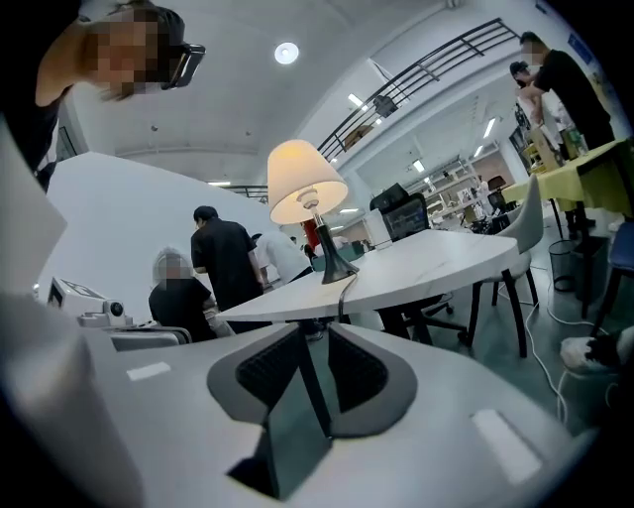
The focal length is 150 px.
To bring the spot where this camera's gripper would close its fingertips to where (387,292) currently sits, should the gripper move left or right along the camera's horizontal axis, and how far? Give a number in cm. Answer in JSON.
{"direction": "right", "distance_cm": 7.8}

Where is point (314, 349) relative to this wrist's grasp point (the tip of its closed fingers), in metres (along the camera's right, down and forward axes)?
(0.015, 0.880, 1.167)

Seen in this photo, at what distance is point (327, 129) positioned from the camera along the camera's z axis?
415.2 centimetres

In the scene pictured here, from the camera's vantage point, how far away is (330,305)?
6.76 inches

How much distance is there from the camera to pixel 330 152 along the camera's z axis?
142.83 inches

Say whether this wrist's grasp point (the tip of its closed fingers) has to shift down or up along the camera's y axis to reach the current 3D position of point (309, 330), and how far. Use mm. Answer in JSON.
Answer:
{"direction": "down", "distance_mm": 806}

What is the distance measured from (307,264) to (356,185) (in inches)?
99.16

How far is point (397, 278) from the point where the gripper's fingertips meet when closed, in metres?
0.121

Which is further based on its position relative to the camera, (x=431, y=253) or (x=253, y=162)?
(x=253, y=162)

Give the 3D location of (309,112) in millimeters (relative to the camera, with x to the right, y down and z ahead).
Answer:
(-123, -4174, 3586)

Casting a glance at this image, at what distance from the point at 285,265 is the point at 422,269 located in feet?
4.337

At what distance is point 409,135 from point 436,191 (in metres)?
1.269

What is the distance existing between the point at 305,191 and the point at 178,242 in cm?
204.2

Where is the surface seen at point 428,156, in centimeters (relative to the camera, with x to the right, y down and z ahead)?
(307.3, -253.9, 304.8)

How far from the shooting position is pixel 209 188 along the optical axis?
6.569 ft

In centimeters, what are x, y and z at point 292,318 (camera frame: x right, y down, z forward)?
(-3.1, 10.0, 20.9)

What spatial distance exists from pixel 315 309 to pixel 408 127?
3470 millimetres

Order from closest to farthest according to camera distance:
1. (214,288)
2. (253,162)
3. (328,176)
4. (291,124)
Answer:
(328,176) < (214,288) < (291,124) < (253,162)

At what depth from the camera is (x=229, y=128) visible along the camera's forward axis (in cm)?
356.0

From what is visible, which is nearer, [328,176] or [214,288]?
[328,176]

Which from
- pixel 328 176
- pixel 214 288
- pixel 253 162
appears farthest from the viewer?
pixel 253 162

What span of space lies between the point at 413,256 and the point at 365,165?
140.77 inches

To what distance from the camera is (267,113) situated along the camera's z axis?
11.279 ft

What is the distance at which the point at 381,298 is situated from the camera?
0.443 feet

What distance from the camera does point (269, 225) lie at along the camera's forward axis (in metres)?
2.569

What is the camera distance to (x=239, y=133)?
3.823 metres

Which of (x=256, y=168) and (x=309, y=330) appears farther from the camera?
(x=256, y=168)
